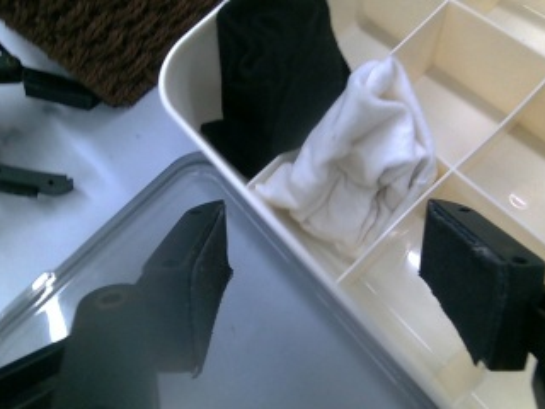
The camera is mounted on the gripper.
Turn this picture through a full turn: is the cream plastic divided box located at [530, 70] then on the right or left of it?
Answer:
right
Which way should a virtual pan shift the view, left or right, so that the white cloth sock located at [360, 174] drifts toward the edge?
Answer:
left
